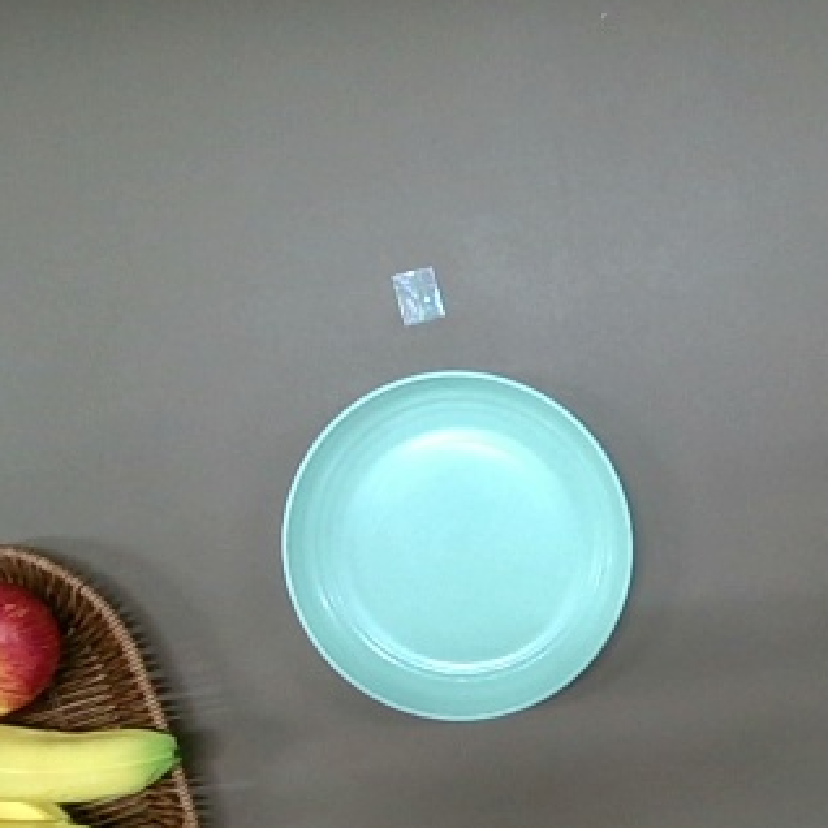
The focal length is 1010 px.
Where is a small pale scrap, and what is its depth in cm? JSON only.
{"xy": [417, 292], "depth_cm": 57.5}
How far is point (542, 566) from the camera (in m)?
0.585
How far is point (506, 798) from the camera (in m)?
0.608
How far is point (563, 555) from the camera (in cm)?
58.4
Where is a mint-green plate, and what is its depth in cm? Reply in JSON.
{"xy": [459, 540], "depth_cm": 58.4}
